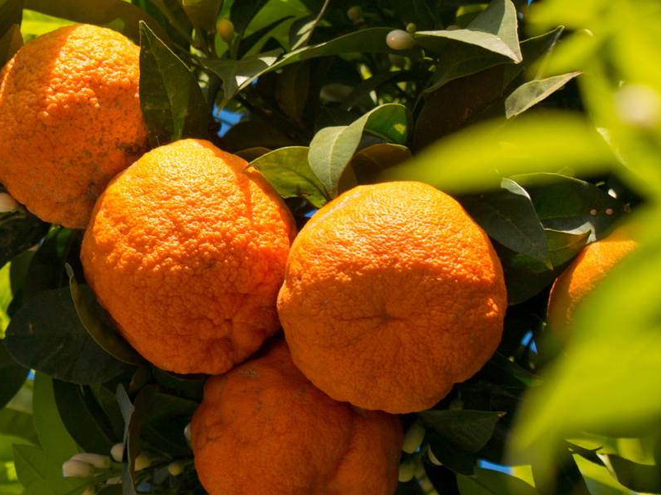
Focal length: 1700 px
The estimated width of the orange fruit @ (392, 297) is 7.0 cm.
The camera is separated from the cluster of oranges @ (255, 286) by 54.6 cm.
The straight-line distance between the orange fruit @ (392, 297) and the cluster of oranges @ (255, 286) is 5.0 cm.
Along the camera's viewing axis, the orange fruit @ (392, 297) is 51.2 cm out.
